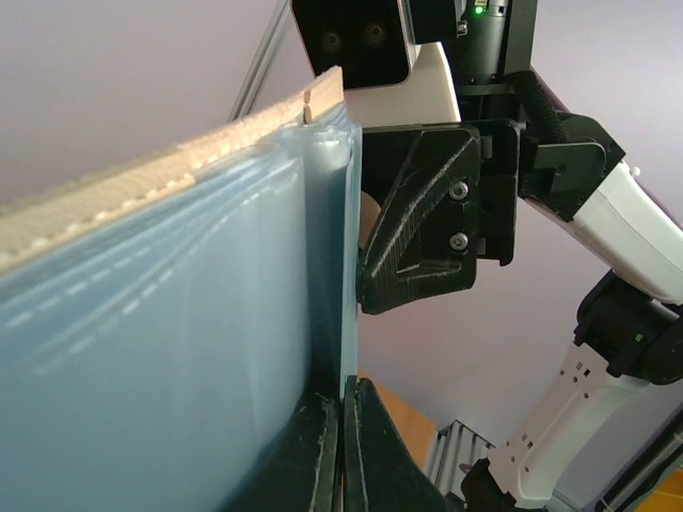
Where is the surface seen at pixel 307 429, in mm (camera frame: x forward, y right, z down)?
(69, -5, 29)

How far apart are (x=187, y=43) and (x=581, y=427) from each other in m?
0.80

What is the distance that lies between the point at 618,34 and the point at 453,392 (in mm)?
673

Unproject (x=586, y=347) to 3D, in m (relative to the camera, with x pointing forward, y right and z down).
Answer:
(0.433, 0.260, 0.099)

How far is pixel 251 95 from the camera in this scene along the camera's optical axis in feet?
2.90

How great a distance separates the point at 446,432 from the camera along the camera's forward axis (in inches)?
32.08

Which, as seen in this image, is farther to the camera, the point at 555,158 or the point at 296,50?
the point at 296,50

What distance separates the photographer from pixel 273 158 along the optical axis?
0.09 meters

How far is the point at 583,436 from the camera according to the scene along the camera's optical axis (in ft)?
1.45

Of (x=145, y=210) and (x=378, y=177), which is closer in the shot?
(x=145, y=210)

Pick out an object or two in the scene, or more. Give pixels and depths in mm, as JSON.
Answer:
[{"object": "pale grey-blue bifold card holder", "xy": [161, 341], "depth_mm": 64}]

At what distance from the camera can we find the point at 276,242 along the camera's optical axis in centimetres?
8.8

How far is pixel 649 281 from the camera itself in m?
0.35

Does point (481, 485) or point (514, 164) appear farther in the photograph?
point (481, 485)

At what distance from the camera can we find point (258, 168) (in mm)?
83

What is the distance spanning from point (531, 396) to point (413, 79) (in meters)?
0.77

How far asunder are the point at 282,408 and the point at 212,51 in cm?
81.6

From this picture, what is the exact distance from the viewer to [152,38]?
65.0 cm
